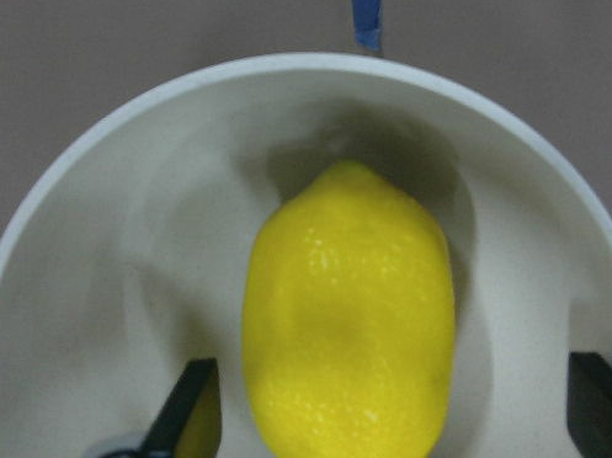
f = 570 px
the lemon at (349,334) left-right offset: left: 11 mm
